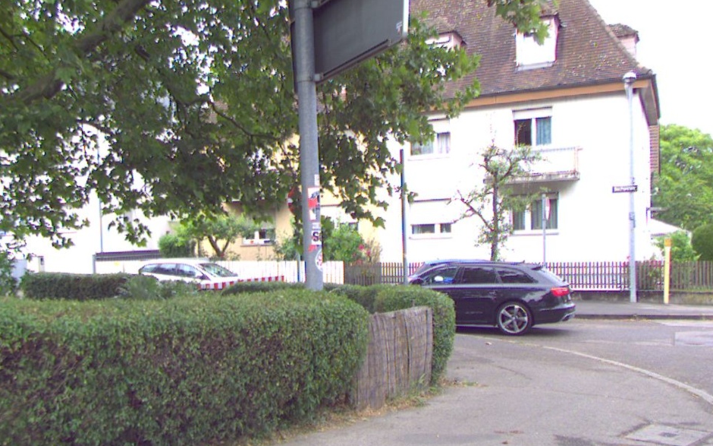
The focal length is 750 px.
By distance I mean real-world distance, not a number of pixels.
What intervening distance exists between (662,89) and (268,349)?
1055 inches

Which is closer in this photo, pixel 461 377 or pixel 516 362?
pixel 461 377

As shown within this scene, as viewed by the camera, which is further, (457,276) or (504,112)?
(504,112)

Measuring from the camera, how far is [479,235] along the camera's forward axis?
25.6 metres

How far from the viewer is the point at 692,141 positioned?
77125 mm

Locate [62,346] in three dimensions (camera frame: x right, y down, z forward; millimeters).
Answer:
(-1702, 688, 4151)

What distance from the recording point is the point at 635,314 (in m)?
20.1

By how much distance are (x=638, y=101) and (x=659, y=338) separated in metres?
13.2

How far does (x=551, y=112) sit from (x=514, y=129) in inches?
49.6

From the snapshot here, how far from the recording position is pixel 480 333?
14.1 m

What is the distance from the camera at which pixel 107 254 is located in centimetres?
3061

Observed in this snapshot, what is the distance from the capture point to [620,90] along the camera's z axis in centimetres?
2643

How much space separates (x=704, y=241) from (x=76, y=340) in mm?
31205

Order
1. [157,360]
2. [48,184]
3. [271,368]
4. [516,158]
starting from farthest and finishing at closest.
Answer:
[516,158] > [48,184] > [271,368] > [157,360]

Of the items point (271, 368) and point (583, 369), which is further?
point (583, 369)

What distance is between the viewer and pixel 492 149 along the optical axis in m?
24.2

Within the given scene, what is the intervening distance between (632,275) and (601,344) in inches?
368

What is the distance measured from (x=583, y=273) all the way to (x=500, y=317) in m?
8.05

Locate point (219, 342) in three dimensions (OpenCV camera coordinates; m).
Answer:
(-0.93, 0.78, 5.01)

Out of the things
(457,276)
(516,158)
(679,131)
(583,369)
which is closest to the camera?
(583,369)

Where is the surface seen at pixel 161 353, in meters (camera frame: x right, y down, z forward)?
(-1.24, 0.80, 4.63)

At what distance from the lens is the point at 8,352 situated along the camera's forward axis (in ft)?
12.7

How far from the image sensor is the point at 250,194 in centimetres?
938
